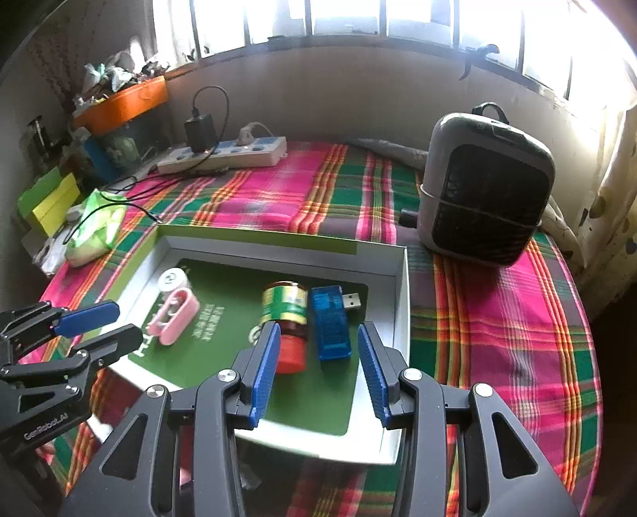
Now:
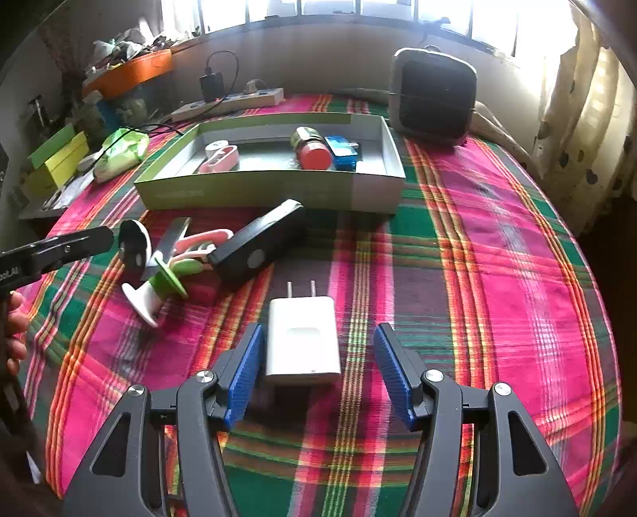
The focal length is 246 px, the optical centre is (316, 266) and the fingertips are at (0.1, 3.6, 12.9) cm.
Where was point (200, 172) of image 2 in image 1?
[150, 328]
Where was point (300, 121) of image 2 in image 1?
[285, 246]
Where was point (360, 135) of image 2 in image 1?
[369, 269]
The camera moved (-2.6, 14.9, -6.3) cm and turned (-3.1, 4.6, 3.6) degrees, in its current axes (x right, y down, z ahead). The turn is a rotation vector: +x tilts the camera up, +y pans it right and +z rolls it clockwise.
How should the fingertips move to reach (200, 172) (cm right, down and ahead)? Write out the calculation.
Match in image 1: (150, 328)
Lens distortion: too large to triangulate
Depth by eye ≈ 21.6 cm
Right of the camera ≈ -11.8 cm
Down from the camera ≈ -9.7 cm
Offset = (right, down, depth) − fingertips = (-11.8, -9.7, 21.6) − (0.1, 3.6, 12.9) = (-11.9, -13.3, 8.7) cm
Between the fingers? no
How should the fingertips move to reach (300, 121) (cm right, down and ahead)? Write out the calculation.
Match in image 1: (285, 246)
Lens distortion: too large to triangulate
Depth by eye ≈ 25.9 cm
Right of the camera ≈ -2.0 cm
Down from the camera ≈ -17.6 cm
Offset = (right, down, depth) − fingertips = (-2.0, -17.6, 25.9) − (0.1, 3.6, 12.9) = (-2.1, -21.2, 13.0) cm
Between the fingers? no
